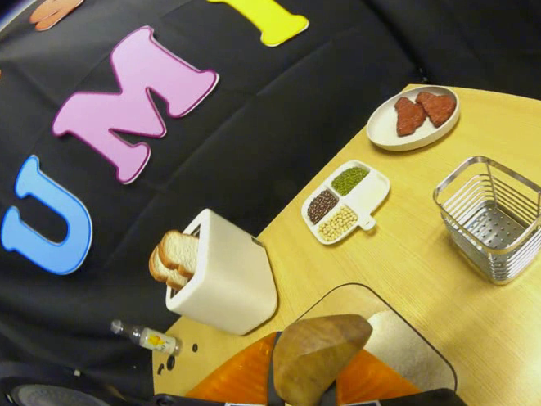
Measured from the camera, the surface at <514, 299> is 15.1cm away.
Measured from the camera, the surface at <308, 283> is 39.4cm away.
Measured from the camera, the surface at <367, 364> is 8.6cm away.
Measured from the camera, the surface at <457, 186> is 28.9cm away.
Measured from the camera, the surface at <467, 354> is 15.4cm away.
